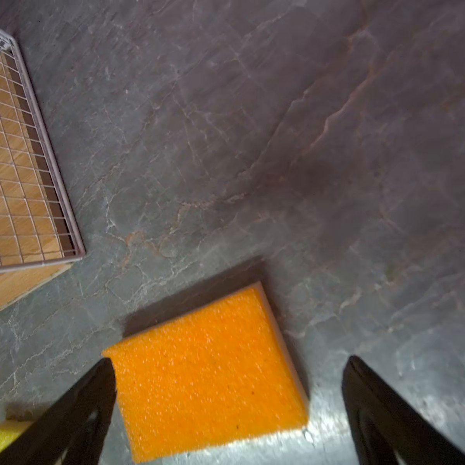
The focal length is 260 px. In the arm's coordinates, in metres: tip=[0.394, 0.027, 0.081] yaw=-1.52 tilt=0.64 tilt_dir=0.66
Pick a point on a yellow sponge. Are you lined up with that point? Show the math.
Yellow sponge: pixel (0, 436)
Going straight down, the gripper lands at: (256, 331)
Error right in the picture ~ -0.214 m
Error up in the picture ~ -0.104 m
Picture right, in the arm's axes = (cos(yaw), sin(yaw)) = (cos(-1.52), sin(-1.52)) = (0.051, -0.999)
Picture up, in the arm's axes = (-sin(yaw), cos(yaw)) = (0.999, 0.051)
Move = error right * picture right + error up * picture up = -0.214 * (0.051, -0.999) + (-0.104) * (0.999, 0.051) = (-0.115, 0.208) m
Target = tip + move = (0.394, 0.027) + (-0.115, 0.208) = (0.279, 0.235) m
Length of the move = sqrt((-0.115)**2 + 0.208**2) = 0.238 m
Lined up (within 0.02 m)? 0.238 >= 0.02, so no
